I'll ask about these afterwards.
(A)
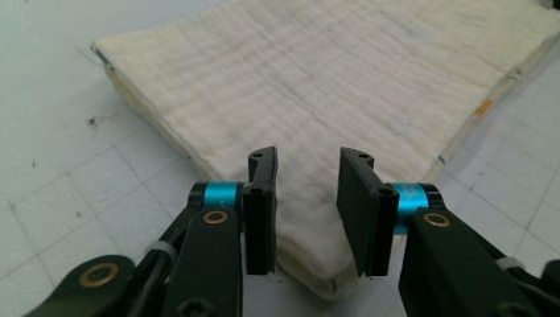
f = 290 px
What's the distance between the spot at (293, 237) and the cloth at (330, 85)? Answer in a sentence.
The cloth at (330, 85) lies at a distance from the spot at (293, 237) of about 8.7 cm.

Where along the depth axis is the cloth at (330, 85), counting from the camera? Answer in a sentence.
The distance from the camera to the cloth at (330, 85) comes out to 14.9 cm.

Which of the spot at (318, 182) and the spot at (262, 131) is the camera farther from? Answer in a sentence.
Of the spot at (318, 182) and the spot at (262, 131), the more remote from the camera is the spot at (262, 131).

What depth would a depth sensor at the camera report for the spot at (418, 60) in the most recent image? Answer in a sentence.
The spot at (418, 60) in the most recent image appears at a camera distance of 16.7 cm.

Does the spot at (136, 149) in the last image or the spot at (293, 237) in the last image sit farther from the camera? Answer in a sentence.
For the spot at (136, 149) in the last image versus the spot at (293, 237) in the last image, the deeper object is the spot at (136, 149) in the last image.

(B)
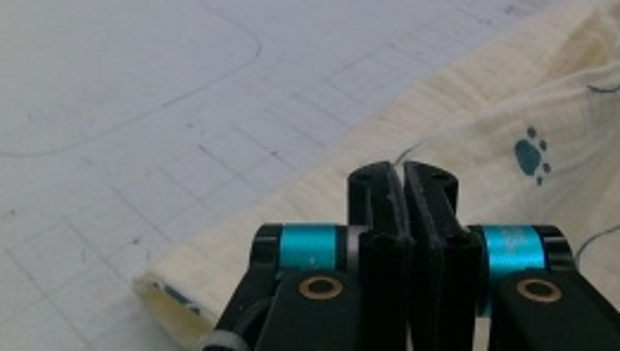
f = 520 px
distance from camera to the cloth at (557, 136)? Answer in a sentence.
Along the camera's viewing axis, the cloth at (557, 136) is 19.9 cm out.

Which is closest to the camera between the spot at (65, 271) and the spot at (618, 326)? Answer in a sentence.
Of the two, the spot at (65, 271) and the spot at (618, 326), the one nearest the camera is the spot at (618, 326).

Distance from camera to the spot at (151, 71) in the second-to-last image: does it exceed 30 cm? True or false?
false

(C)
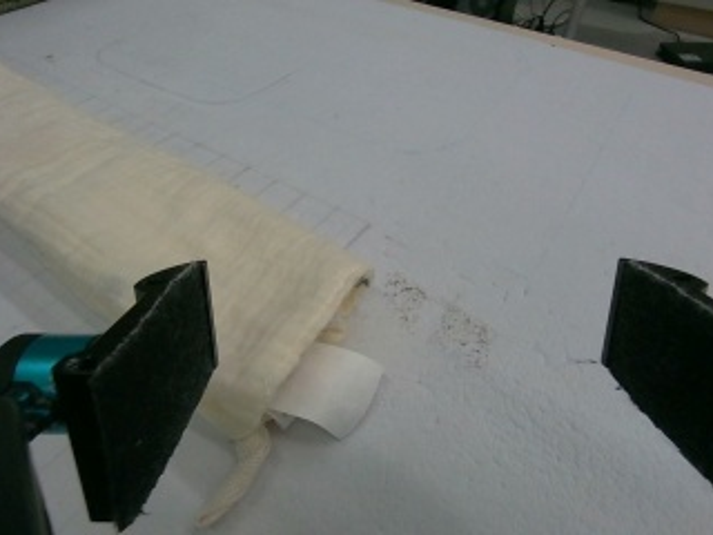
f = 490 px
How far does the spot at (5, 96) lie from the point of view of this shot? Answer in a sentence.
The range from the camera to the spot at (5, 96) is 27.6 cm.

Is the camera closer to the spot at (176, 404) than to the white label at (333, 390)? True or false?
true

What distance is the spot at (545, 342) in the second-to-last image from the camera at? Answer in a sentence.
The spot at (545, 342) in the second-to-last image is at a depth of 5.9 cm.

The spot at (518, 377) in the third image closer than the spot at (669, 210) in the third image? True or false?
true

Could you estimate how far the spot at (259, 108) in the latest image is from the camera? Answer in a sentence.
Along the camera's viewing axis, the spot at (259, 108) in the latest image is 30.6 cm out.

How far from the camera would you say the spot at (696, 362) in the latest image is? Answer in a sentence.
The photo places the spot at (696, 362) in the latest image at a depth of 7.5 cm.

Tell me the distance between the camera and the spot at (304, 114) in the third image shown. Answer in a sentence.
The camera is separated from the spot at (304, 114) in the third image shown by 30.1 cm.

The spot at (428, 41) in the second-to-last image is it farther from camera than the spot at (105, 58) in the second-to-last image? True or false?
true

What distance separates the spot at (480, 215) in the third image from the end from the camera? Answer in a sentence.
Seen from the camera, the spot at (480, 215) in the third image from the end lies at a depth of 11.5 cm.

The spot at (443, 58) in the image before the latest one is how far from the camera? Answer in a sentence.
The spot at (443, 58) in the image before the latest one is at a depth of 29.2 cm.

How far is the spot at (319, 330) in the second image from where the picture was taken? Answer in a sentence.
The spot at (319, 330) in the second image sits 6.3 cm from the camera.

